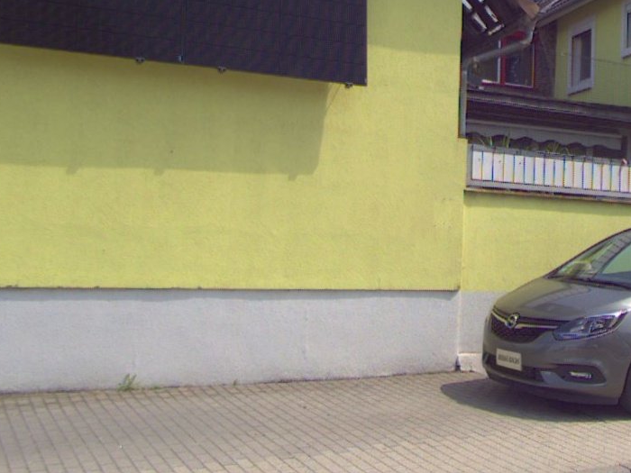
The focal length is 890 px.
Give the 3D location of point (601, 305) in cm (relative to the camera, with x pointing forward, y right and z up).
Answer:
(709, 236, -55)

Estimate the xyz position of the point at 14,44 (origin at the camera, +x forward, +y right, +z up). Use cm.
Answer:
(777, -245, 153)

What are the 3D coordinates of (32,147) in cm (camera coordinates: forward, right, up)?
(782, -233, 72)

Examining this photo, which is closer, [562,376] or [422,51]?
[562,376]

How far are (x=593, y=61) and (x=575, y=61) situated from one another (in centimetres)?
134

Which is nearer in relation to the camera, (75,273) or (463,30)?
(75,273)

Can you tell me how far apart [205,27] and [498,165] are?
3.32 metres

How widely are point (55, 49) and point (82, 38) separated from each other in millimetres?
249

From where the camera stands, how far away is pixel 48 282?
25.9ft

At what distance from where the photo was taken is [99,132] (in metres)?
7.95

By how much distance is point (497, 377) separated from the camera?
26.3 feet

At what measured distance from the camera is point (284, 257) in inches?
334

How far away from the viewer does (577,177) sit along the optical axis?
9665mm

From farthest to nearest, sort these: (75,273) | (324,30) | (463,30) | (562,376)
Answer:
1. (463,30)
2. (324,30)
3. (75,273)
4. (562,376)

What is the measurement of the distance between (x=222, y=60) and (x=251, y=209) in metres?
1.32

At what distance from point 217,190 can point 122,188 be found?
2.72 feet

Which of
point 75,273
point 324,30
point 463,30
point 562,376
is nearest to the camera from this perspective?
point 562,376

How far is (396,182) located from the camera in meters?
8.81

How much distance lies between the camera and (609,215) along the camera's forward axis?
9.76 meters

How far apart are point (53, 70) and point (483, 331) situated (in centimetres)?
428

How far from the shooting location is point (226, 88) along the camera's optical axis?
8.32m

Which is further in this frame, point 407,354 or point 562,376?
point 407,354

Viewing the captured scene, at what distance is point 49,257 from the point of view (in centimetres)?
788
